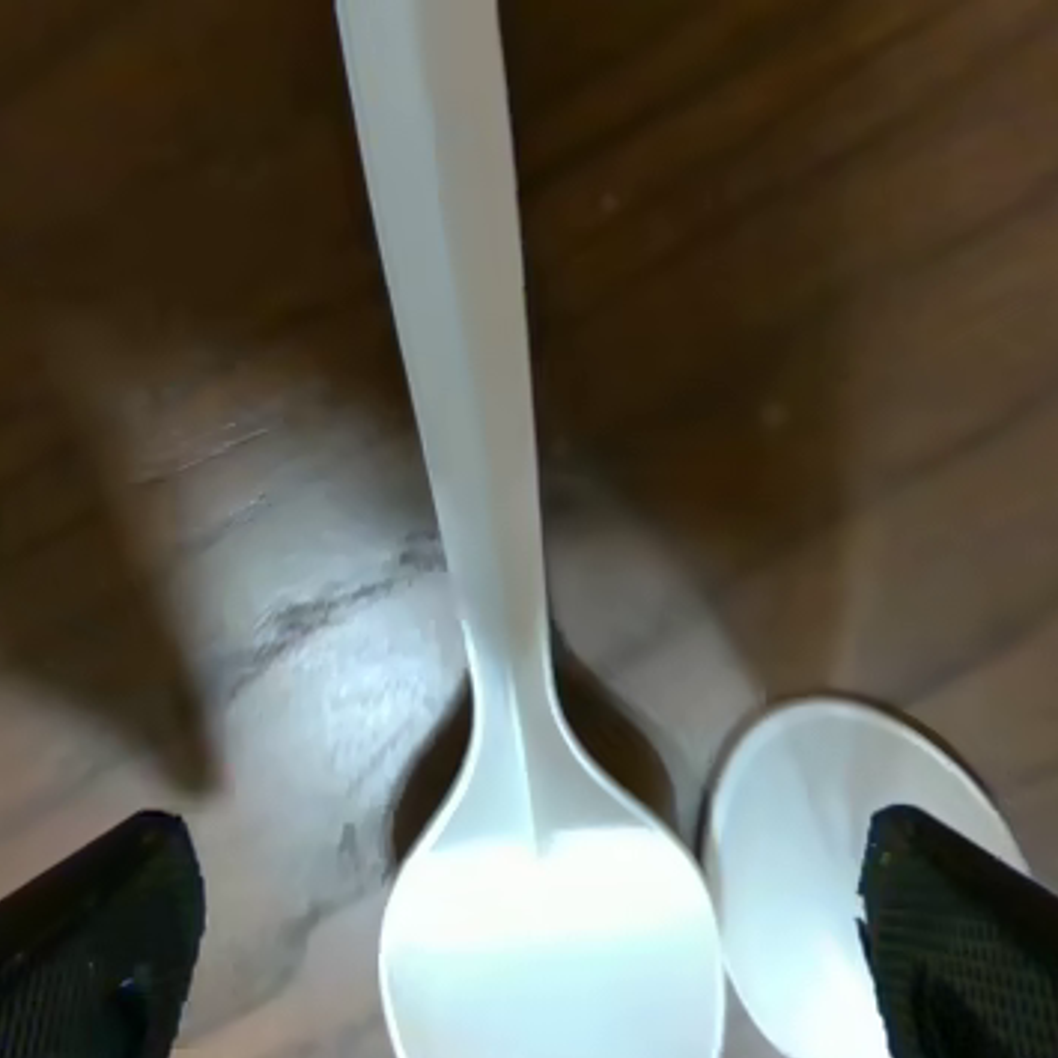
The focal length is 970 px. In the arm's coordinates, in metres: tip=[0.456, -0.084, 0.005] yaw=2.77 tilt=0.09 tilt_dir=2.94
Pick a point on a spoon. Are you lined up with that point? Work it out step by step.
Spoon: at (552, 937)
Where the gripper would land: (502, 811)
Offset right in the picture ≈ 0.006 m
Offset up in the picture ≈ -0.018 m
Picture right, in the arm's axes = (cos(yaw), sin(yaw)) = (cos(2.77), sin(2.77)) = (-0.932, 0.363)
Picture up, in the arm's axes = (-sin(yaw), cos(yaw)) = (-0.363, -0.932)
Move = offset right * picture right + offset up * picture up = 0.006 * (-0.932, 0.363) + (-0.018) * (-0.363, -0.932) = (0.001, 0.019) m
New position = tip + move = (0.456, -0.084) + (0.001, 0.019) = (0.457, -0.065) m
Length of the move = sqrt(0.001^2 + 0.019^2) = 0.019 m
Lined up (within 0.02 m)? 0.019 < 0.02, so yes
